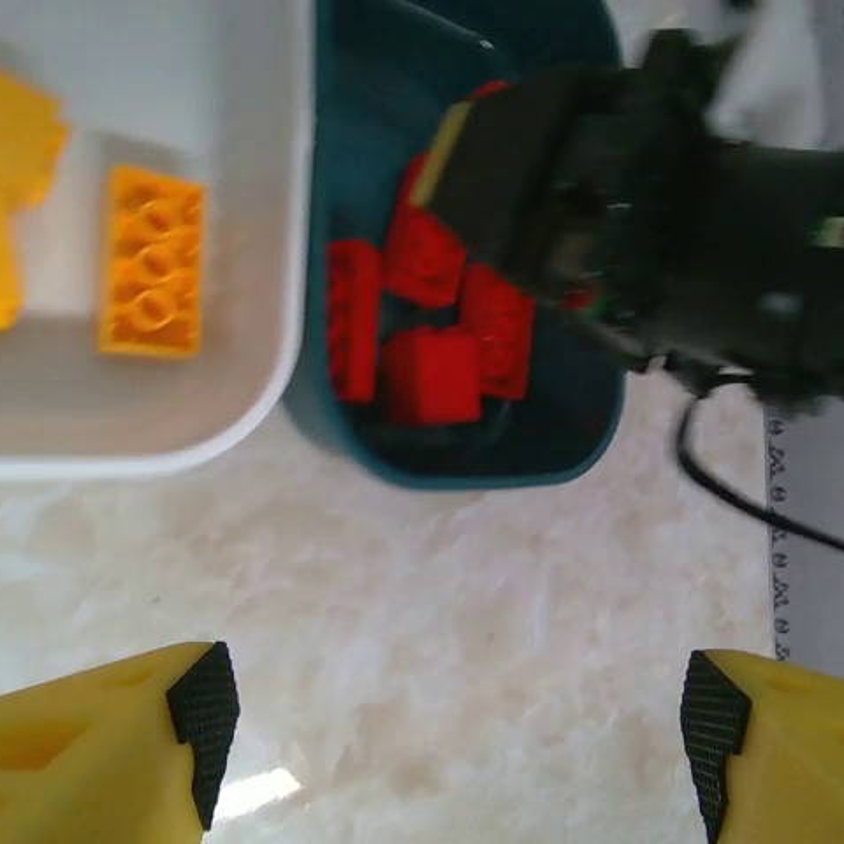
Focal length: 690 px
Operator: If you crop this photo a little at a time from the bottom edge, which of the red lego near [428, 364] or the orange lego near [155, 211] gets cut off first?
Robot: the red lego
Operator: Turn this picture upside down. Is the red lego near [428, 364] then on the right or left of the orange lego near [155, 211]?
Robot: left
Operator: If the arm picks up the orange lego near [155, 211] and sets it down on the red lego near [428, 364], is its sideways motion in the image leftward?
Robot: no
